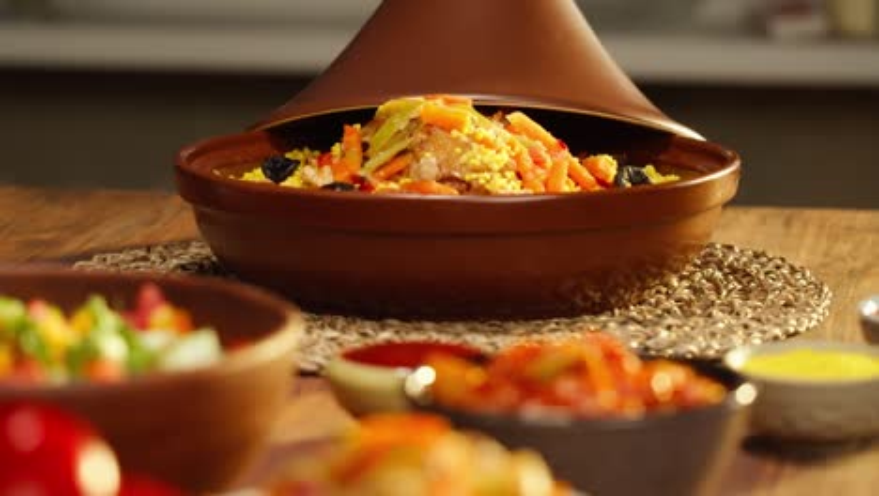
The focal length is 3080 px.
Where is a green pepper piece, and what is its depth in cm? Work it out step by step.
Pixel: (393, 121)
Opposite edges: (370, 149), (412, 100)
Size in the image = √((412 − 370)² + (149 − 100)²) = 65 px
True size ≈ 3.4 cm
Distance = focal length × true size ÷ size in the image = 3080 × 3.4 ÷ 65 = 161.1 cm
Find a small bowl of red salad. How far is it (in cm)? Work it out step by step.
Pixel: (384, 372)
Opposite edges: (333, 389), (472, 346)
Size in the image = √((472 − 333)² + (389 − 346)²) = 145 px
True size ≈ 6.2 cm
Distance = focal length × true size ÷ size in the image = 3080 × 6.2 ÷ 145 = 131.7 cm
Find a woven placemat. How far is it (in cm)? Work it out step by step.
Pixel: (648, 325)
Opposite edges: (79, 263), (823, 314)
Size in the image = √((823 − 79)² + (314 − 263)²) = 746 px
True size ≈ 37.9 cm
Distance = focal length × true size ÷ size in the image = 3080 × 37.9 ÷ 746 = 156.5 cm
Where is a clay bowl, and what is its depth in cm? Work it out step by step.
Pixel: (459, 230)
Opposite edges: (200, 224), (712, 224)
Size in the image = 712 − 200 = 512 px
True size ≈ 25.6 cm
Distance = focal length × true size ÷ size in the image = 3080 × 25.6 ÷ 512 = 154.0 cm
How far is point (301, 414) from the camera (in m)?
1.373
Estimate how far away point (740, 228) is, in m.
1.844
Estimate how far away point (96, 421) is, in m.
1.152
